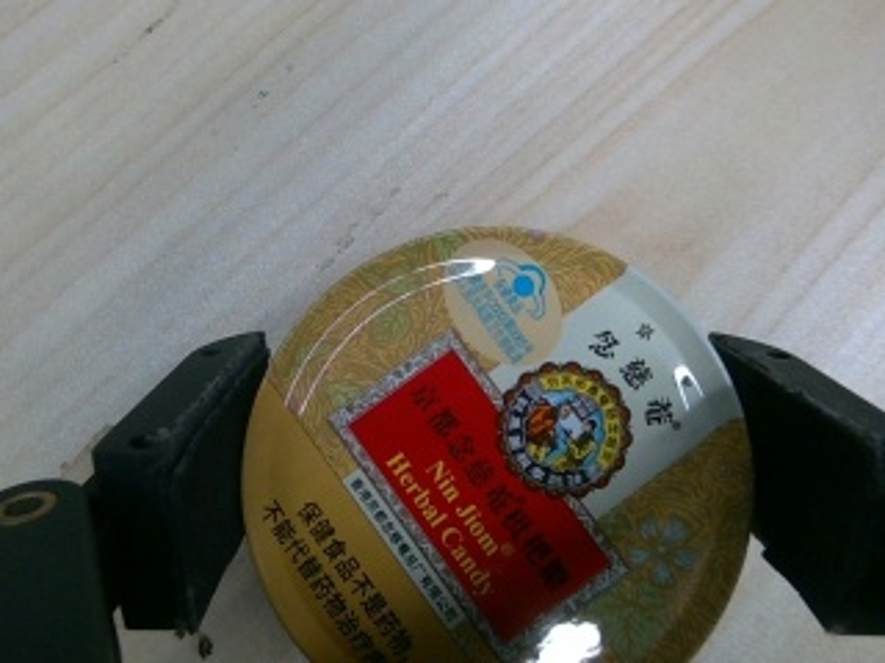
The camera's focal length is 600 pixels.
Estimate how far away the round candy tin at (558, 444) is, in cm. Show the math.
Physical size ≈ 6.2 cm
Opposite edges: (247, 444), (745, 444)
Size in the image = 745 - 247 = 498 px
Distance from the camera = focal length × physical size / size in the image = 600 × 6.2 / 498 = 7.5 cm
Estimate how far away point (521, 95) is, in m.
0.115
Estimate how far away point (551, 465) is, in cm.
7.2
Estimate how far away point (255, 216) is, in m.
0.113
